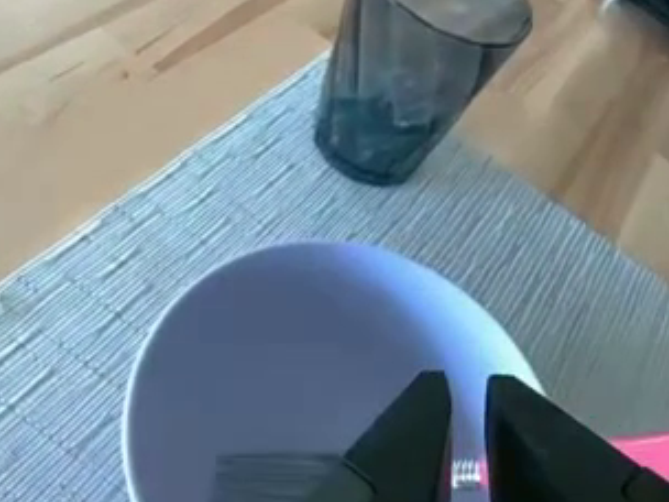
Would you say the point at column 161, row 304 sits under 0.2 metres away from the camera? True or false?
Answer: false
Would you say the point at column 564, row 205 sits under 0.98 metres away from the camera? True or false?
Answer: true
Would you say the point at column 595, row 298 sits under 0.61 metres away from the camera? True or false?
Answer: true
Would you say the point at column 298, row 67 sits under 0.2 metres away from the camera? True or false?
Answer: false
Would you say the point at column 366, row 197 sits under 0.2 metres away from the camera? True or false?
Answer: false
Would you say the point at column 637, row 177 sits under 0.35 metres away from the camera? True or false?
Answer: false
